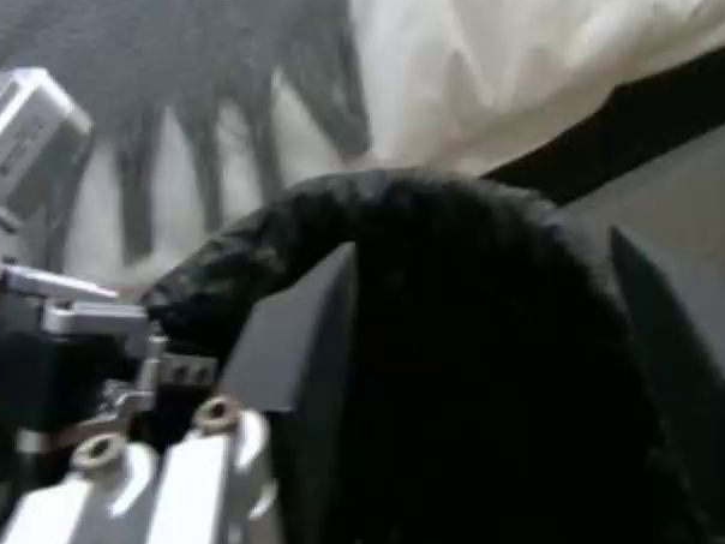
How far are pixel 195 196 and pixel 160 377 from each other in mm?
265

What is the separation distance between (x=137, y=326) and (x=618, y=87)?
0.623 metres

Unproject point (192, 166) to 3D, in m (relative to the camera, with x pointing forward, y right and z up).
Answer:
(0.525, -0.143, 0.069)

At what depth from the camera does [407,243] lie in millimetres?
282

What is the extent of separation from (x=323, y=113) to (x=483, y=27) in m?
0.175

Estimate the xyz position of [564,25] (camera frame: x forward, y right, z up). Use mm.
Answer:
(599, 216, 198)

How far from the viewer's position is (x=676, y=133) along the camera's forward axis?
777 mm

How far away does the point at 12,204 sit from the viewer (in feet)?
0.827

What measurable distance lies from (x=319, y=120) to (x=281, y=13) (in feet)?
0.253

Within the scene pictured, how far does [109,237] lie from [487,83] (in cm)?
36.4

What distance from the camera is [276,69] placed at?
1.717 feet

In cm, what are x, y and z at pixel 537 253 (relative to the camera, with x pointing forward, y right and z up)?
(25.3, 7.7, 0.6)

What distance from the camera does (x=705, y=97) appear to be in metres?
0.776

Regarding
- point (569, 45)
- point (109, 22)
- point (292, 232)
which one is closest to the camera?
point (292, 232)

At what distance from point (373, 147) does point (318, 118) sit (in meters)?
0.056

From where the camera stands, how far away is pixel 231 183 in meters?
0.534

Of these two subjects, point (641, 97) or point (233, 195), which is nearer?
point (233, 195)

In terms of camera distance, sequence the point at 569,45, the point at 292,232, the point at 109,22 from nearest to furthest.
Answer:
1. the point at 292,232
2. the point at 109,22
3. the point at 569,45

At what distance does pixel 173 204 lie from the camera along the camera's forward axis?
528 millimetres

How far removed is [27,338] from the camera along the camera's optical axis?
0.252 meters

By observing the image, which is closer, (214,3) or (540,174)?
(214,3)

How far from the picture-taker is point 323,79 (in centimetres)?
53.5

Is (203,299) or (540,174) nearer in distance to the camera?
(203,299)
